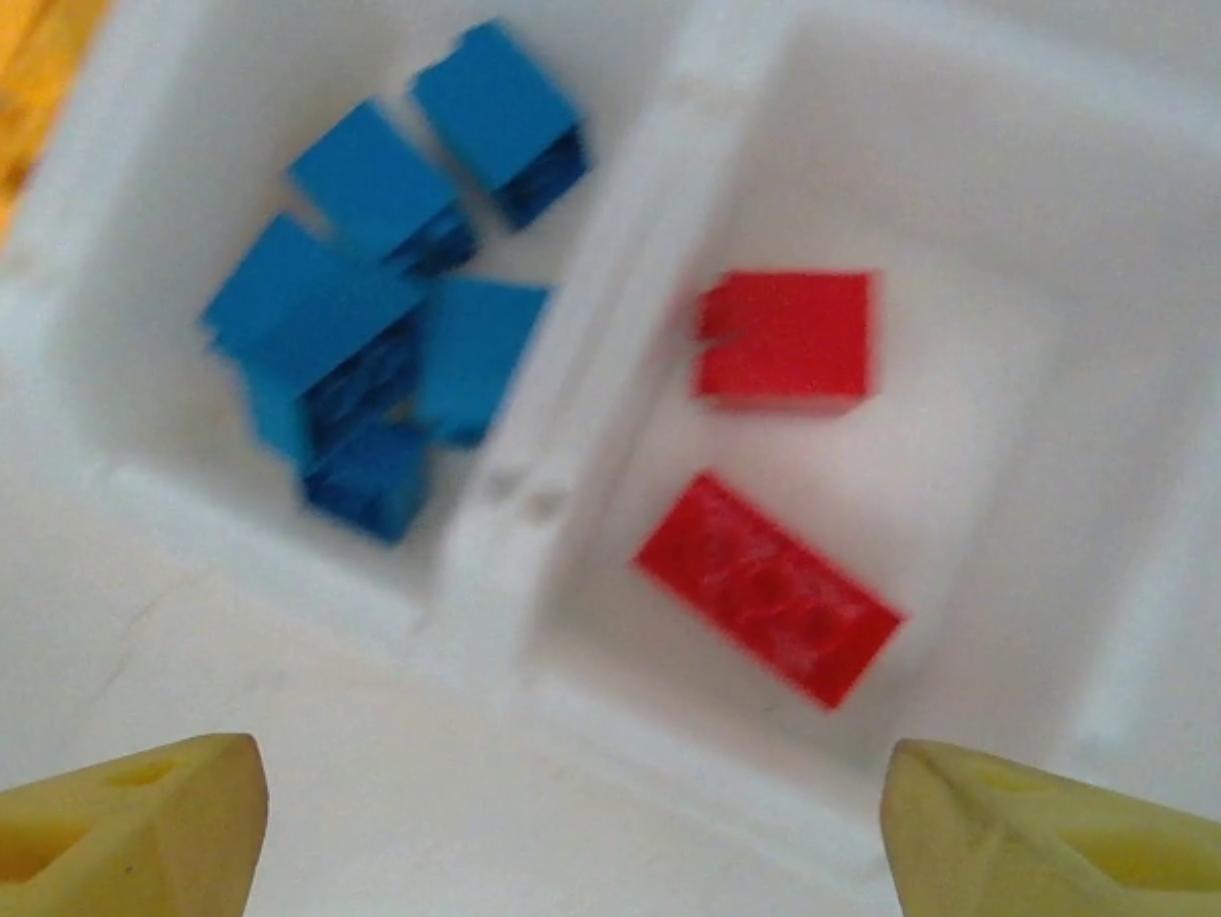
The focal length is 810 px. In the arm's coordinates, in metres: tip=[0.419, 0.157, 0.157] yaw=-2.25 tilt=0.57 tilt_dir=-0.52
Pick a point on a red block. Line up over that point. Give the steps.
Red block: at (719, 552)
Going straight down, the gripper lands at: (615, 666)
Offset right in the picture ~ 0.026 m
Offset up in the picture ~ 0.029 m
Picture right, in the arm's axes = (cos(yaw), sin(yaw)) = (cos(-2.25), sin(-2.25)) = (-0.628, -0.778)
Picture up, in the arm's axes = (-sin(yaw), cos(yaw)) = (0.778, -0.628)
Move = offset right * picture right + offset up * picture up = 0.026 * (-0.628, -0.778) + 0.029 * (0.778, -0.628) = (0.006, -0.038) m
New position = tip + move = (0.419, 0.157) + (0.006, -0.038) = (0.425, 0.119) m
Distance to move = sqrt(0.006**2 + (-0.038)**2) = 0.038 m
Lined up already (within 0.02 m)? 0.038 >= 0.02, so no
